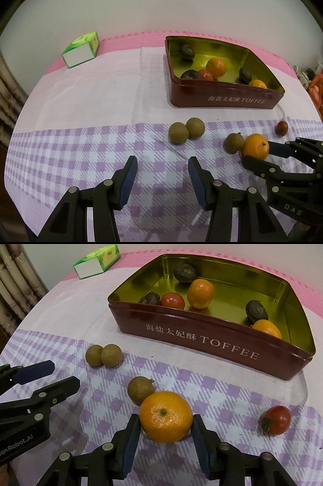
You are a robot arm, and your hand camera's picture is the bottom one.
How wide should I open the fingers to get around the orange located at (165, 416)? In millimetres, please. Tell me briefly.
The width of the orange located at (165, 416) is 40 mm.
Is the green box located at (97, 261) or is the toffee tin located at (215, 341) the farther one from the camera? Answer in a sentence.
When the green box located at (97, 261) and the toffee tin located at (215, 341) are compared by camera distance, the farther is the green box.
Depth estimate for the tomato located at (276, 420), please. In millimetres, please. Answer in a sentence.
Seen from the camera, the tomato located at (276, 420) lies at a depth of 96 mm.
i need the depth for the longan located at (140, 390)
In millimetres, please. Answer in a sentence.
The longan located at (140, 390) appears at a camera distance of 124 mm.
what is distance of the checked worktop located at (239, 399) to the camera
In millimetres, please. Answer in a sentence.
The distance from the camera to the checked worktop located at (239, 399) comes out to 130 mm.
